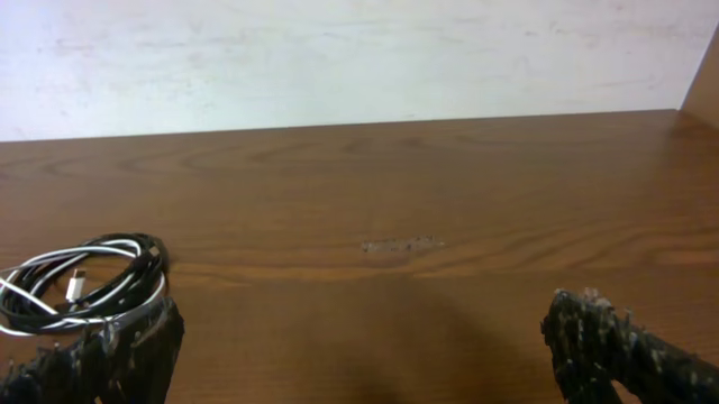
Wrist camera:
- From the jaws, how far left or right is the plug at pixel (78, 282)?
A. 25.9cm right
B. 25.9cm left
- B.
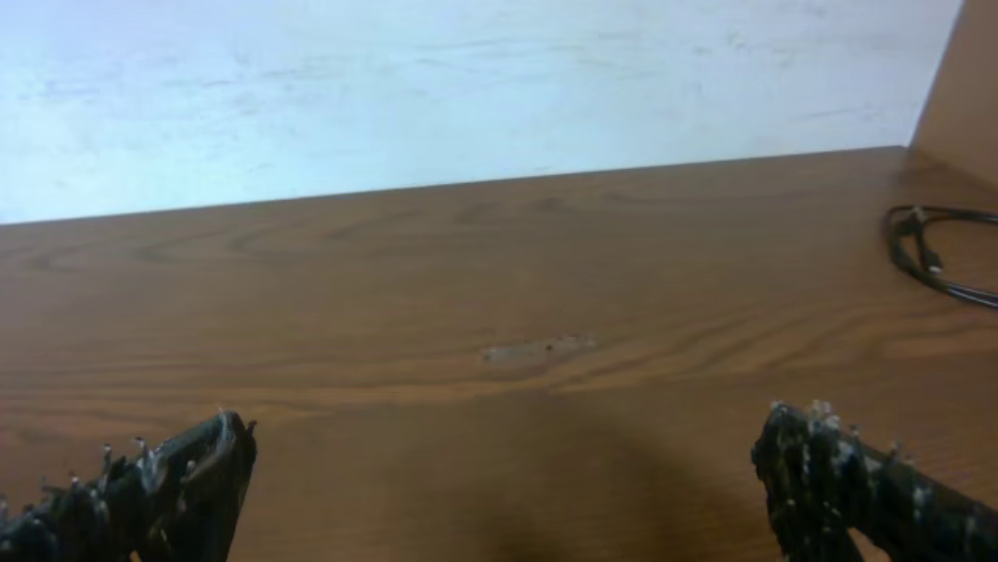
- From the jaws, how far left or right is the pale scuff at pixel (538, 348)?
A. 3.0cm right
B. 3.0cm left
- A.
